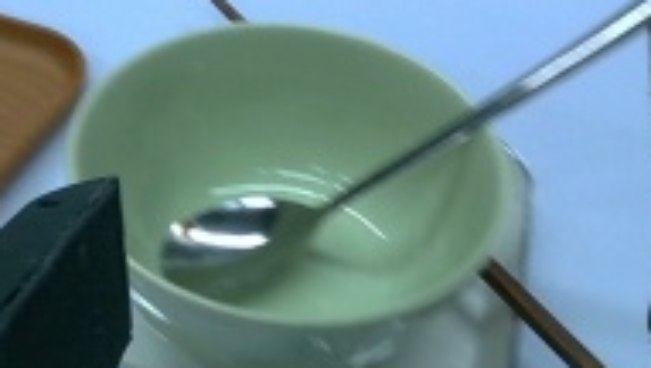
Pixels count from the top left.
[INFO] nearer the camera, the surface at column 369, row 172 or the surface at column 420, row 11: the surface at column 369, row 172
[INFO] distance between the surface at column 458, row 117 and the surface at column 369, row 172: 4.0cm
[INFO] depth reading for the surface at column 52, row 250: 7.7cm
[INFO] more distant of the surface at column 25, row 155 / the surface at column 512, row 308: the surface at column 25, row 155
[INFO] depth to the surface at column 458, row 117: 23.0cm
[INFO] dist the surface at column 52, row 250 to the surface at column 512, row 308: 18.1cm
